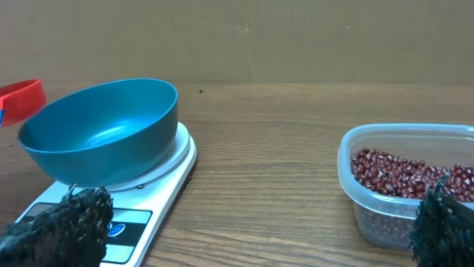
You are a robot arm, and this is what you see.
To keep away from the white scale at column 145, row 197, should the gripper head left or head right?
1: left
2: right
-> 2
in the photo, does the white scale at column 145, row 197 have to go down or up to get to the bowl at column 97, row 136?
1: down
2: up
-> 2
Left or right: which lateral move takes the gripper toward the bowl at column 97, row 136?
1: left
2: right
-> 1
